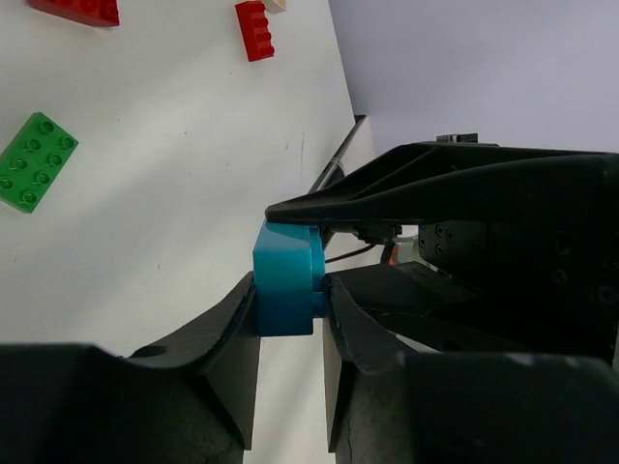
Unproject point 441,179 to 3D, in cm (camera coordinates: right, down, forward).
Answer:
(4.4, -1.8, 12.6)

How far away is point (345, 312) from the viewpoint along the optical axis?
10.1 centimetres

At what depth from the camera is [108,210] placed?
0.313m

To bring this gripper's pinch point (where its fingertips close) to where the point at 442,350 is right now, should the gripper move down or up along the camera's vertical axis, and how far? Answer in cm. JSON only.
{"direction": "down", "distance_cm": 2.6}

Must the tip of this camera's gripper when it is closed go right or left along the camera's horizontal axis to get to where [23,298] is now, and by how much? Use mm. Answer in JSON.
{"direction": "left", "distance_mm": 191}

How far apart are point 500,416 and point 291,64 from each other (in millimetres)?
591

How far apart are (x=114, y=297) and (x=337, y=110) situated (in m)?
0.523

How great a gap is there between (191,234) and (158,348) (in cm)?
33.5

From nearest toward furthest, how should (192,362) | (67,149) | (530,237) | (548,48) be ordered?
(192,362), (530,237), (67,149), (548,48)

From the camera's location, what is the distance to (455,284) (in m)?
0.169

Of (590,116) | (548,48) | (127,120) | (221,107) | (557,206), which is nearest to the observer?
(557,206)

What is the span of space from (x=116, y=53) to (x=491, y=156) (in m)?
0.312

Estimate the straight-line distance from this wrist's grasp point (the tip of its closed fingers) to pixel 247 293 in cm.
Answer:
3.5

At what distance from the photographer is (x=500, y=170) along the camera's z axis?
11.4 centimetres

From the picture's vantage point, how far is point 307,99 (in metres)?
0.603

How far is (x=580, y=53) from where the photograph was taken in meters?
0.596

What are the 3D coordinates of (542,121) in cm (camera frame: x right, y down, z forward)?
(42.9, -20.7, 68.7)

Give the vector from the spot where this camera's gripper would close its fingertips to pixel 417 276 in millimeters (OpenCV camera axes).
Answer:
(57, 2, 29)

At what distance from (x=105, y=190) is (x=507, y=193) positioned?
30.1cm

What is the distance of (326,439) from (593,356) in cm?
72.7

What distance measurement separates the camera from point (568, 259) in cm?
12.0

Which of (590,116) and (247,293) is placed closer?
(247,293)

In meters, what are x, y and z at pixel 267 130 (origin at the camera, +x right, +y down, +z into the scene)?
(-0.055, -0.140, 0.508)

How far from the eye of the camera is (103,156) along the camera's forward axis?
306 millimetres

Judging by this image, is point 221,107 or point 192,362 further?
point 221,107

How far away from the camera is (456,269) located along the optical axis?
173 mm
